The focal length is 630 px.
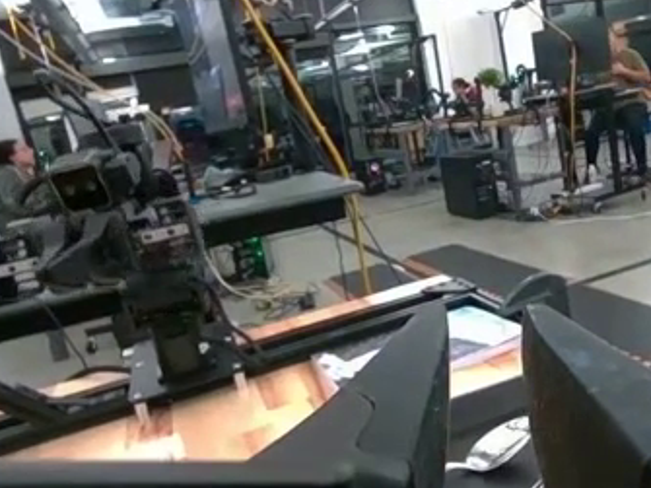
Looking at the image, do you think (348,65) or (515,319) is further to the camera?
(348,65)

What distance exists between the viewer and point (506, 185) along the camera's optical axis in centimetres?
496.8

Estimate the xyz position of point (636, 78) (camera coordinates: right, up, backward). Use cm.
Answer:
(232.2, 124.1, -436.2)

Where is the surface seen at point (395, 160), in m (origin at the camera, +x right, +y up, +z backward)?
(0.658, 0.775, -5.782)

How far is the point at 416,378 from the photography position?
7.7 centimetres

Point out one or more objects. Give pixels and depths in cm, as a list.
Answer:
- card (477, 329): 73.8 cm
- spoon (490, 448): 50.0 cm

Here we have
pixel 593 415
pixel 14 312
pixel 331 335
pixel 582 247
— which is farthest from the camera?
pixel 582 247

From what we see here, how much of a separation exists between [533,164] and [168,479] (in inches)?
209.88

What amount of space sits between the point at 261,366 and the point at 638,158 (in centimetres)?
455.2

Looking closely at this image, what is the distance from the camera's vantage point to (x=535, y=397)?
0.096m

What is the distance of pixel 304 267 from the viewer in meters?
4.185

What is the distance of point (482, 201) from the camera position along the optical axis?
496.7 centimetres

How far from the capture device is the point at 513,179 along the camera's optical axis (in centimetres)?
482.3

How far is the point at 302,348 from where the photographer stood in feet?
2.602

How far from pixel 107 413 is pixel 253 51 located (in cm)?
87.0

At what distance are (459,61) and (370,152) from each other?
1157 mm

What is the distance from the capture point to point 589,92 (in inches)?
170.82

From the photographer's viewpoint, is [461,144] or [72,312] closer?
[72,312]
